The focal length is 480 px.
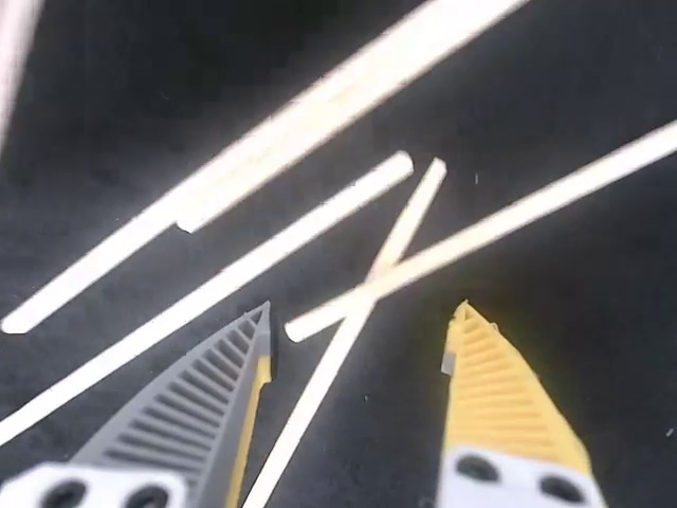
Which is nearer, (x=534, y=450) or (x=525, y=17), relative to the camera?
(x=534, y=450)

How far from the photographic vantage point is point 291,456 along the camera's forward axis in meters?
0.161

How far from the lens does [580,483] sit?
7.2 cm

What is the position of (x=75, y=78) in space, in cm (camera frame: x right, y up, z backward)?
(-7.8, 5.2, -15.1)

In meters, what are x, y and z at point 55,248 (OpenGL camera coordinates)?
(-0.088, 0.000, -0.157)

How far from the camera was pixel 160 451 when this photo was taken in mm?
80

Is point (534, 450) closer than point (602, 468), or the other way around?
point (534, 450)

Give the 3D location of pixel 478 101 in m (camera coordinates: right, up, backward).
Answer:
(0.044, 0.042, -0.138)

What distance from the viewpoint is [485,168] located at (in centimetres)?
14.1

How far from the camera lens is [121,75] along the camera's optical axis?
0.489 ft

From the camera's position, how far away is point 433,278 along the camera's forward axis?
147 mm

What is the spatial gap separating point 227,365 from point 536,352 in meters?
0.097

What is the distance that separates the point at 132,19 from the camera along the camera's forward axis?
0.479 ft

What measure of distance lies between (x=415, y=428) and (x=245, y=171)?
0.320 feet

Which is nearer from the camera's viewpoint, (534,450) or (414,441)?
(534,450)

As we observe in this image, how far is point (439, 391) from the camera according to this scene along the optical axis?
0.500 ft

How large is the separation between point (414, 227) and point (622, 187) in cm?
5.9

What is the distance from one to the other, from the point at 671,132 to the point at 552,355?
7.1cm

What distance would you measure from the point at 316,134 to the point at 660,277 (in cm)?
10.9

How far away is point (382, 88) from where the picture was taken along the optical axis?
0.461ft

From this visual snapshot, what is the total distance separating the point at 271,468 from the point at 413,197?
102 millimetres
